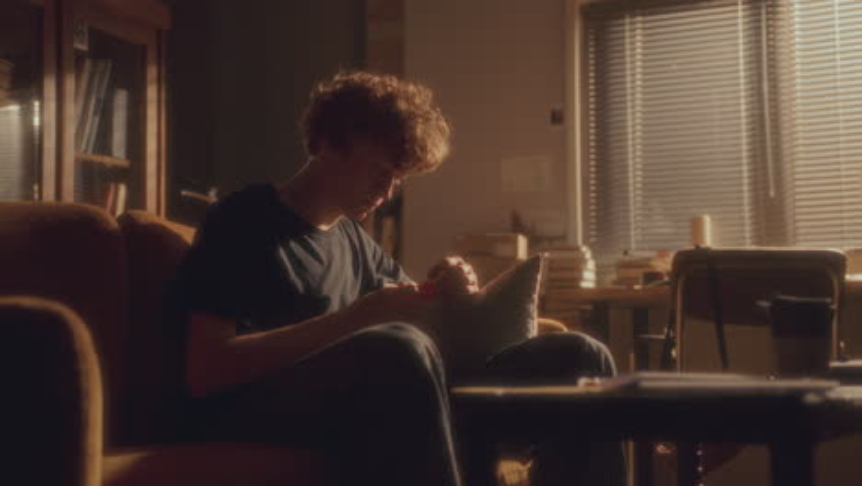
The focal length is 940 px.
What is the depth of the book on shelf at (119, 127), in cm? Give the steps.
Edge pixels: (120, 88), (118, 158)
Real size ≈ 24.4 cm
Size in the image = √((120 − 118)² + (158 − 88)²) = 70 px
Distance = focal length × real size ÷ size in the image = 940 × 24.4 ÷ 70 = 327.7 cm
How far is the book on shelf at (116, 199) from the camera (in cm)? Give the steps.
Edge pixels: (119, 182), (115, 217)
Real size ≈ 12.2 cm
Size in the image = √((119 − 115)² + (217 − 182)²) = 35 px
Distance = focal length × real size ÷ size in the image = 940 × 12.2 ÷ 35 = 327.7 cm
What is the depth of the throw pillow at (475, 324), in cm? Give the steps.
Edge pixels: (422, 328), (543, 266)
Real size ≈ 26.0 cm
Size in the image = √((543 − 422)² + (328 − 266)²) = 136 px
Distance = focal length × real size ÷ size in the image = 940 × 26.0 ÷ 136 = 179.7 cm
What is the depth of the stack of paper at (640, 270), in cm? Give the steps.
Edge pixels: (615, 270), (670, 266)
Real size ≈ 18.9 cm
Size in the image = √((670 − 615)² + (270 − 266)²) = 55 px
Distance = focal length × real size ÷ size in the image = 940 × 18.9 ÷ 55 = 323.0 cm
